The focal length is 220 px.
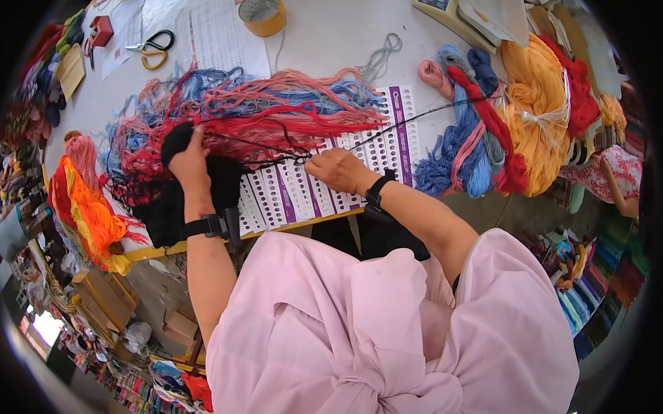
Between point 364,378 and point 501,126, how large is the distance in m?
0.574

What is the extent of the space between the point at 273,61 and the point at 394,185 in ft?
1.157

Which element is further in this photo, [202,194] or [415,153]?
[415,153]

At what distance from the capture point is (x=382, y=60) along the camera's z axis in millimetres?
382

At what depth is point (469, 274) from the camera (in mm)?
171

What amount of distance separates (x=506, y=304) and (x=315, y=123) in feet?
1.383

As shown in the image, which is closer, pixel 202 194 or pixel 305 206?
pixel 202 194

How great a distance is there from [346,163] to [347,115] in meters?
0.101

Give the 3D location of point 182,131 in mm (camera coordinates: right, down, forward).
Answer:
(-249, -128, 289)

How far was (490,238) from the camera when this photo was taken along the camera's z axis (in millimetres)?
187

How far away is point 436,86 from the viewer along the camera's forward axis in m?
0.390

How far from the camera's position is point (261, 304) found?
277mm

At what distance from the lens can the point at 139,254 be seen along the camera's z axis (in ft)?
1.778

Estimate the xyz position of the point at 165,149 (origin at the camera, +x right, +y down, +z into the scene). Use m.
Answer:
(-0.272, -0.098, 0.273)

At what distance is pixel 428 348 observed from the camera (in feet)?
0.525

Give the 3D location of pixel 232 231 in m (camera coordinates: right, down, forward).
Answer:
(-0.171, 0.042, 0.350)

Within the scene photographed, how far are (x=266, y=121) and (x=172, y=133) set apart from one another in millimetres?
184

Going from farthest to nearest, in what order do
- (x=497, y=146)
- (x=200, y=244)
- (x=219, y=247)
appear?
1. (x=497, y=146)
2. (x=219, y=247)
3. (x=200, y=244)

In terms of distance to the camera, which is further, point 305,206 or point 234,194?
point 305,206

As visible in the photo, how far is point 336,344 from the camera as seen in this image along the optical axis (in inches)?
7.05

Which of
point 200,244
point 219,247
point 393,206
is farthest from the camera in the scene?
point 393,206

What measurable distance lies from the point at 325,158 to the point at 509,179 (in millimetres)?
549

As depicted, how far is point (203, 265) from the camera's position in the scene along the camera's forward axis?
10.61 inches
